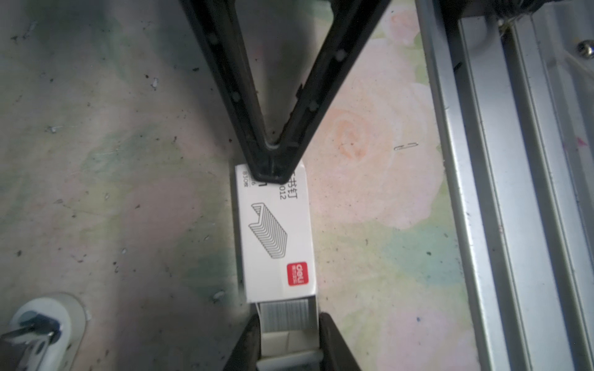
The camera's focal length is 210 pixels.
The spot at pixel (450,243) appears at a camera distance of 105 mm.
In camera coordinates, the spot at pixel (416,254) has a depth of 104 mm.
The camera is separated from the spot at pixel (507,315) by 101 mm.
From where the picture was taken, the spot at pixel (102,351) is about 97 mm away.
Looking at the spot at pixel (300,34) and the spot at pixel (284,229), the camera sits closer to the spot at pixel (284,229).
